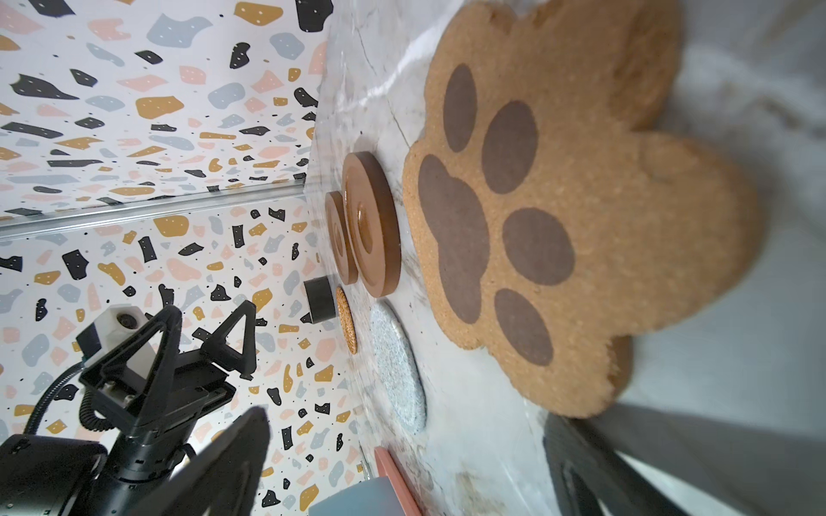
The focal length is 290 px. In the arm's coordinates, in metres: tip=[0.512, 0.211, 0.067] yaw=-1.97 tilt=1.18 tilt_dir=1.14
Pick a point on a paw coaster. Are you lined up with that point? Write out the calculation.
Paw coaster: pixel (586, 224)
Where the gripper would land if lowered vertically: (513, 375)
Gap right in the image: about 0.018 m
Gap up in the image: about 0.064 m
Image right, in the arm's axes = (cos(yaw), sin(yaw)) = (cos(-1.97), sin(-1.97)) = (-0.389, -0.921)
Image up, in the arm's axes = (-sin(yaw), cos(yaw)) = (0.921, -0.389)
Move = gap right * image right + gap up * image up = 0.018 * (-0.389, -0.921) + 0.064 * (0.921, -0.389) = (0.052, -0.041) m
Target = tip + move = (0.512, 0.211) + (0.052, -0.041) = (0.564, 0.170) m
Length of the move = sqrt(0.052^2 + (-0.041)^2) = 0.066 m
Lined up (within 0.02 m)? 0.066 >= 0.02, so no
